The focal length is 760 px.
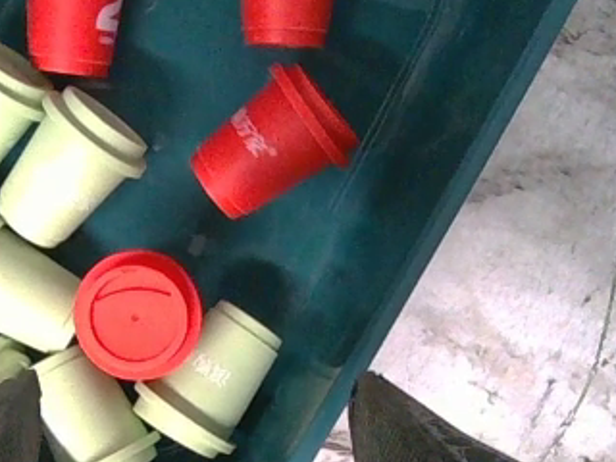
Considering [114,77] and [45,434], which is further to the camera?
[114,77]

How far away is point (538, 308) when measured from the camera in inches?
10.19

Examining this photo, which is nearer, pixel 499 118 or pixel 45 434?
pixel 499 118

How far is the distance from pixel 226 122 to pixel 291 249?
0.046m

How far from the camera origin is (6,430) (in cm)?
11.4

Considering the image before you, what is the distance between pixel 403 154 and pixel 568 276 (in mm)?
69

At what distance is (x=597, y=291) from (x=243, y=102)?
13.1 cm

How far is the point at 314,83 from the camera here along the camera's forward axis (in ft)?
0.746

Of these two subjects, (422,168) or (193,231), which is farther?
(193,231)

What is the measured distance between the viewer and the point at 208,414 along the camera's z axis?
22.4 centimetres

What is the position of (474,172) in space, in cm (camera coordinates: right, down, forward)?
(4.0, -1.4, 19.2)

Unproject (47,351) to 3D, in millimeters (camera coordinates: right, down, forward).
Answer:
(-80, 37, 223)

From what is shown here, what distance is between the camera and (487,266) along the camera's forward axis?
0.846ft

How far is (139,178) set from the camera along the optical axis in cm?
24.7

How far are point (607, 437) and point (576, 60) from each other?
12.4 cm

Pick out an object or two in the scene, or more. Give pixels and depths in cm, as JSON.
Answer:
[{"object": "dark teal storage basket", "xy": [511, 72], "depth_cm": 19.2}]

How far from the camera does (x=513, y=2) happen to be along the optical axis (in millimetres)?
216

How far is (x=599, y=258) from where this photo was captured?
0.852 ft
